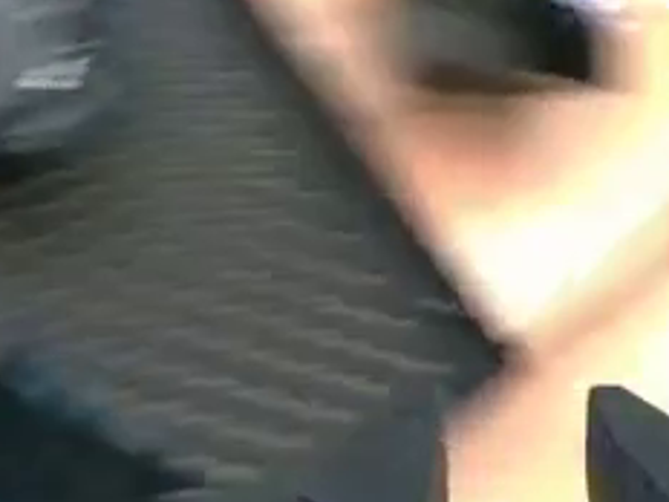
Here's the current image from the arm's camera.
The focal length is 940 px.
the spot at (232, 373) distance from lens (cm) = 25.5
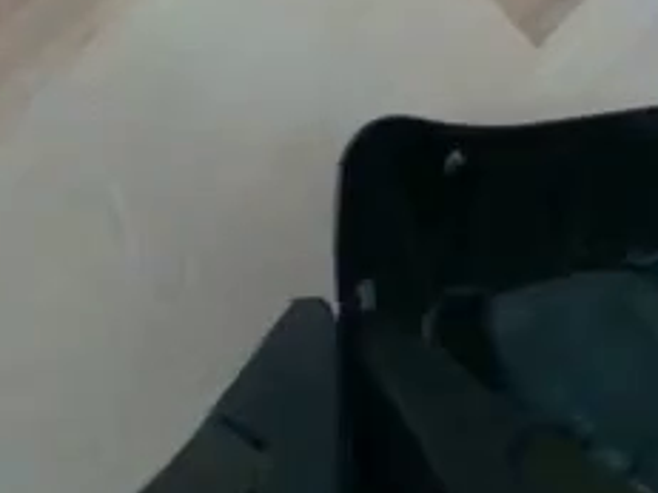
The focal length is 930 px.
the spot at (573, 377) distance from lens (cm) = 12.8
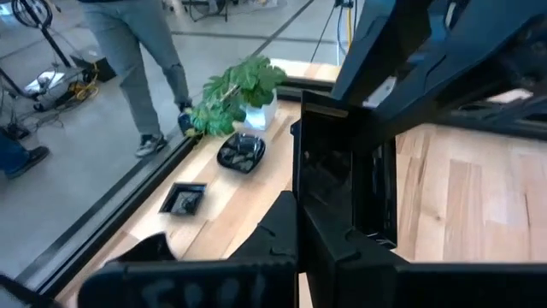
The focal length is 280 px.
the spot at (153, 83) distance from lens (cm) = 266.5
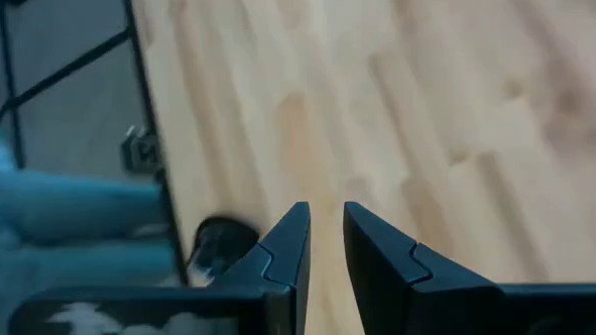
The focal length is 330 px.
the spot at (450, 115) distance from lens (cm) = 35.3
